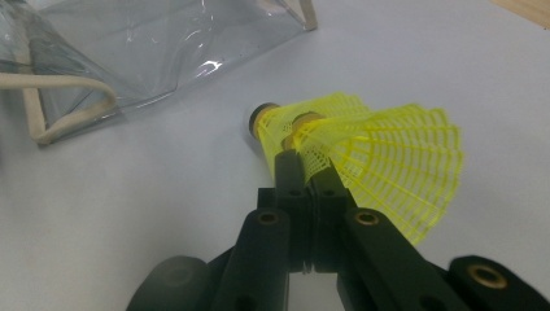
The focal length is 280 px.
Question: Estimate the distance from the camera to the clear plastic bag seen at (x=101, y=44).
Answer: 10.6 inches

